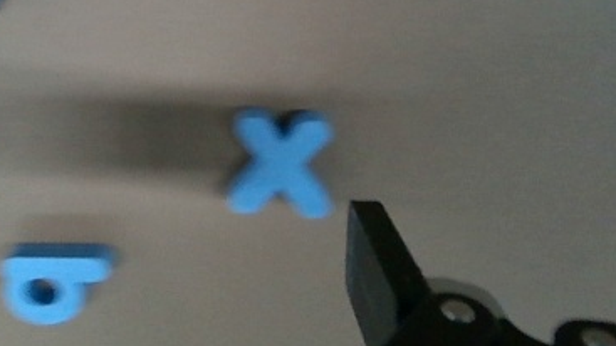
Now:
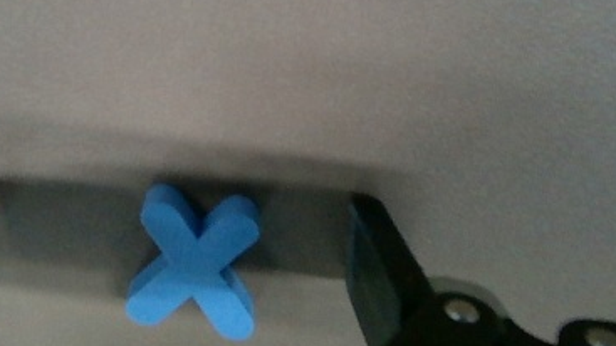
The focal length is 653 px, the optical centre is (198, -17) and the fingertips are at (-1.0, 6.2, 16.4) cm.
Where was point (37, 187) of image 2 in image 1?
[154, 116]
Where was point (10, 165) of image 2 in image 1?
[133, 102]
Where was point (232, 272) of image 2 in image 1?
[309, 169]
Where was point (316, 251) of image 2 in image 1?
[376, 146]
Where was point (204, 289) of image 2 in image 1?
[289, 183]
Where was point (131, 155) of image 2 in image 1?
[223, 82]
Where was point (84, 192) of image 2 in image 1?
[190, 116]
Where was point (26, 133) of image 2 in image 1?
[142, 76]
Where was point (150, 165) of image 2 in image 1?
[239, 88]
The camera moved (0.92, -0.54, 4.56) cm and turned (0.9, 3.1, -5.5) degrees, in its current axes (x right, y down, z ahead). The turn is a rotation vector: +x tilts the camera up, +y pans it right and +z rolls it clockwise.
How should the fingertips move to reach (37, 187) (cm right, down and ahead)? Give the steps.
Same point in image 1: (154, 116)
Lens distortion: small
With the camera's turn undone = (154, 116) rotated by (-0.9, -3.1, 5.5) degrees = (105, 121)
Parallax in x = 105 − 37 = 68 px
Pixels from centre = 105 − 198 = -93 px
Depth = (focal length × move right − pixels from centre × move ahead) / parallax = (653 × 0.92 − (-93) × 4.56) / 68 = (600.76 − (-424.08)) / 68 = 1024.84 / 68 = 15.1 cm
Right of the camera = (x − centre x) × depth / focal length = (37 − 198) × 15.1 / 653 = -3.7 cm
Down from the camera = (y − centre y) × depth / focal length = (187 − (-17)) × 15.1 / 653 = 4.7 cm
From the fingertips = (right, down, depth) − fingertips = (-3.7, 4.7, 15.1) − (-1.0, 6.2, 16.4) = (-2.7, -1.5, -1.3) cm
If I closed now, would that point be between the fingertips? maybe
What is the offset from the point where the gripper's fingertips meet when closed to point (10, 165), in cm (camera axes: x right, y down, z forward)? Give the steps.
Same point in image 1: (133, 102)
Lens distortion: small
With the camera's turn undone = (133, 102) rotated by (-0.9, -3.1, 5.5) degrees = (85, 105)
Parallax in x = 85 − 10 = 75 px
Pixels from centre = 85 − 198 = -113 px
Depth = (focal length × move right − pixels from centre × move ahead) / parallax = (653 × 0.92 − (-113) × 4.56) / 75 = (600.76 − (-515.28)) / 75 = 1116.04 / 75 = 14.9 cm
Right of the camera = (x − centre x) × depth / focal length = (10 − 198) × 14.9 / 653 = -4.3 cm
Down from the camera = (y − centre y) × depth / focal length = (165 − (-17)) × 14.9 / 653 = 4.2 cm
From the fingertips = (right, down, depth) − fingertips = (-4.3, 4.2, 14.9) − (-1.0, 6.2, 16.4) = (-3.3, -2.0, -1.5) cm
If I closed now, would that point be between the fingertips? no
